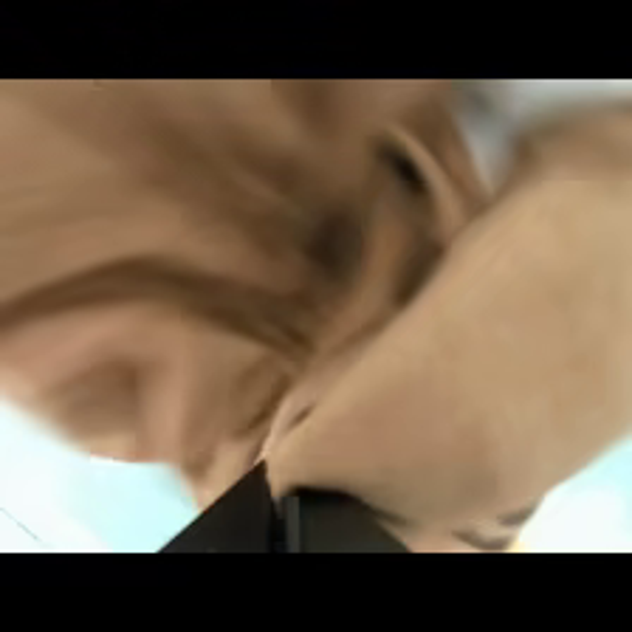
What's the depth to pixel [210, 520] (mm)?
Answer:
Around 145 mm.
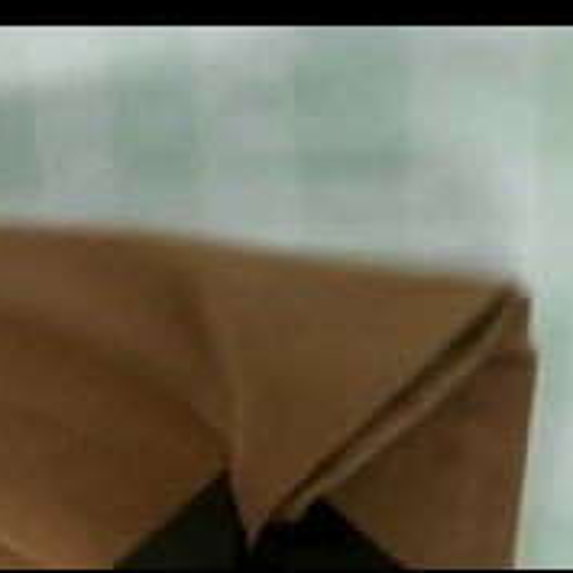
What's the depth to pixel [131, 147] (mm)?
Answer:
Around 300 mm.
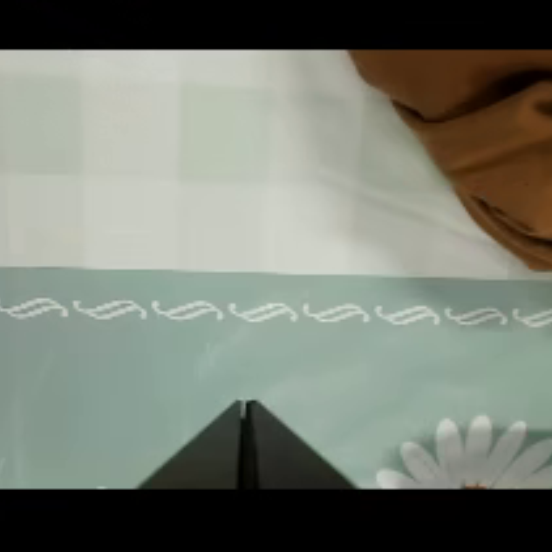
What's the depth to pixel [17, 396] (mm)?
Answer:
Around 290 mm.
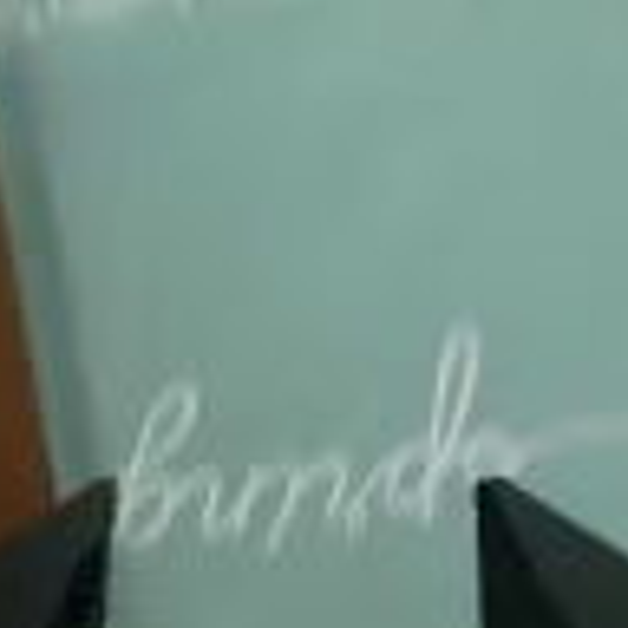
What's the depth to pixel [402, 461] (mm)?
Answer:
Around 355 mm.
